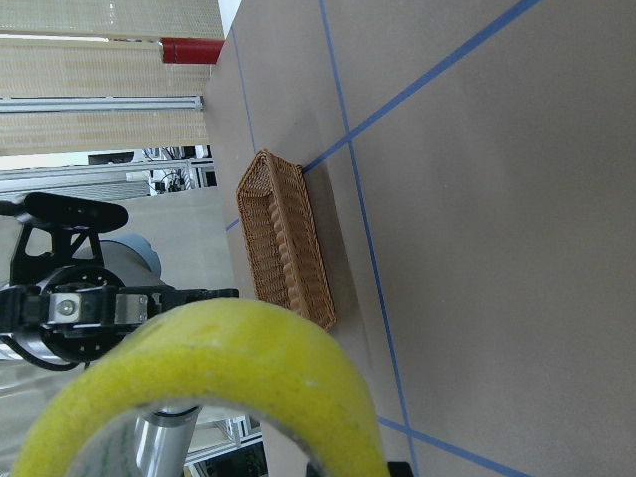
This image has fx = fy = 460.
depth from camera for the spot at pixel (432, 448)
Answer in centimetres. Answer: 54.2 centimetres
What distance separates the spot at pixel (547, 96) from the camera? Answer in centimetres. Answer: 34.6 centimetres
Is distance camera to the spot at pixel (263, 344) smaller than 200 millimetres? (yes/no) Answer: yes
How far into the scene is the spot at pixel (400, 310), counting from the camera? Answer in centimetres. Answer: 56.5 centimetres
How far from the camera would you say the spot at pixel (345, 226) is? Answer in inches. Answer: 26.2 inches
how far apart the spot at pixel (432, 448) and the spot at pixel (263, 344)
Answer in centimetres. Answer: 48.8 centimetres
